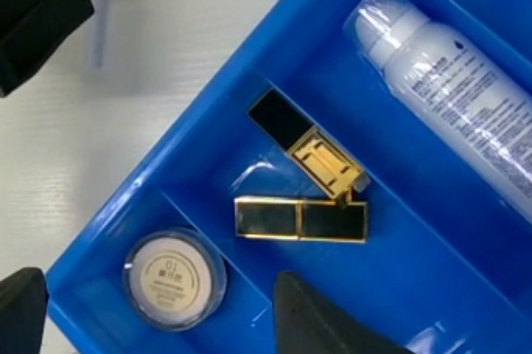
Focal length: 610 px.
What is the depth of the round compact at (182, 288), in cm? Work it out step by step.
True size: about 6.1 cm
Opposite edges: (138, 243), (209, 315)
Apparent size = sqrt((209 - 138)^2 + (315 - 243)^2) = 101 px
Distance = focal length * true size / apparent size = 610 * 6.1 / 101 = 36.8 cm
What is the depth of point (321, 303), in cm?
11.9
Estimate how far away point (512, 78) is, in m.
0.294
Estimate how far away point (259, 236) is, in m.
0.352
